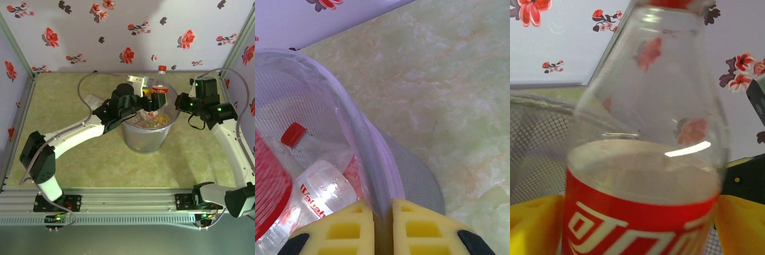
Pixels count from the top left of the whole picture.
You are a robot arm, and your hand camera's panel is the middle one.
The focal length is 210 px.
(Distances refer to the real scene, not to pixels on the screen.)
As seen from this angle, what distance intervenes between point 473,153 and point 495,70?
0.479ft

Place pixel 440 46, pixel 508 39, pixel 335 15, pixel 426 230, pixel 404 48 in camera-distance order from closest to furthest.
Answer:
1. pixel 426 230
2. pixel 508 39
3. pixel 440 46
4. pixel 404 48
5. pixel 335 15

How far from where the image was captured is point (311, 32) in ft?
1.841

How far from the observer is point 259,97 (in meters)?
0.195

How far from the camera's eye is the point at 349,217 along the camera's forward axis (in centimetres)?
7.3

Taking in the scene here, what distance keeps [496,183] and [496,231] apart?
0.065 meters

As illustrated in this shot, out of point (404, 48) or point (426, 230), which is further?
point (404, 48)

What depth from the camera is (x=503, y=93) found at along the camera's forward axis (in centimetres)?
33.4

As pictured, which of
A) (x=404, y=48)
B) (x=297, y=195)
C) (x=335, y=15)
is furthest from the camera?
(x=335, y=15)

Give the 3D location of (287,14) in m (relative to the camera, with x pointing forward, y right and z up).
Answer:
(0.506, -0.237, 0.281)

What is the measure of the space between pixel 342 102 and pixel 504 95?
0.320 metres

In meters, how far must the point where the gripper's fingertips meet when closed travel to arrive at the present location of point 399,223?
0.025

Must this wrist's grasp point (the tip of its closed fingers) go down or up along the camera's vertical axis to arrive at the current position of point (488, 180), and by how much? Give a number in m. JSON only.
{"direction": "down", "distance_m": 0.043}

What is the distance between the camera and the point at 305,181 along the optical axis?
181 millimetres

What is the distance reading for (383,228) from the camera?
7.8 cm

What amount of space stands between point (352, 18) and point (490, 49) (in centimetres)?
34.3

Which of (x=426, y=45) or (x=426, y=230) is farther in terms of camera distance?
(x=426, y=45)

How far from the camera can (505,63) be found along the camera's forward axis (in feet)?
1.132

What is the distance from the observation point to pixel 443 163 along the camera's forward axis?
0.344 meters

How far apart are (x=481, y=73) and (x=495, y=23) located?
10.1cm

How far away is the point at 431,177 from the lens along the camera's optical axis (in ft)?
1.109

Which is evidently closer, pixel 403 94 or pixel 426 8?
pixel 403 94

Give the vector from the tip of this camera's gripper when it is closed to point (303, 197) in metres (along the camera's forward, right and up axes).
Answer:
(0.086, -0.069, -0.025)

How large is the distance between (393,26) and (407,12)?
42 mm

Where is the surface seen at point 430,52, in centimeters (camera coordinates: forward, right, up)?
(41.1, 9.5, 14.9)

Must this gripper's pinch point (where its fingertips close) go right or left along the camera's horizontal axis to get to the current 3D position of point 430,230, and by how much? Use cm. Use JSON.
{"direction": "right", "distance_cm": 1.7}

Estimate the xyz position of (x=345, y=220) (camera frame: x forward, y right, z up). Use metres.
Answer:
(0.072, -0.013, -0.033)
